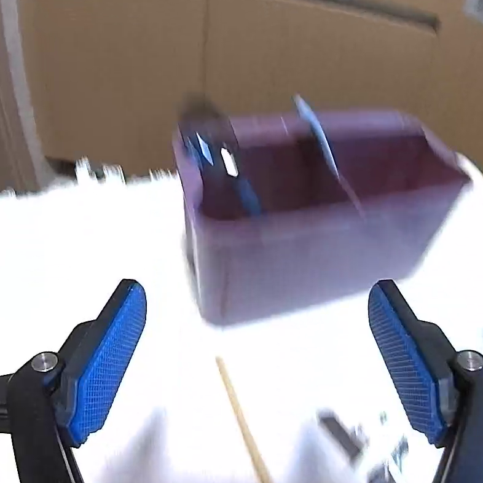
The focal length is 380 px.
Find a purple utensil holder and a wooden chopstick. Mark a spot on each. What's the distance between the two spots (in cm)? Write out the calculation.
Purple utensil holder: pixel (310, 253), depth ≈ 20.4 cm
Wooden chopstick: pixel (249, 439), depth ≈ 18.6 cm
Offset across the image ≈ 11.7 cm
Depth offset = 20.4 - 18.6 = 1.8 cm
Distance = √(offset across the image² + depth offset²) = √(11.7² + 1.8²) = 11.8 cm
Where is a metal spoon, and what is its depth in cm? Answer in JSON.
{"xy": [212, 149], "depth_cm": 22.1}
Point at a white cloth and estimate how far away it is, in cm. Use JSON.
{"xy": [46, 259], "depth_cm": 26.3}
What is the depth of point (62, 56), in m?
0.796
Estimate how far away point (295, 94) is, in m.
0.764
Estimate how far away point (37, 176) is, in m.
1.001
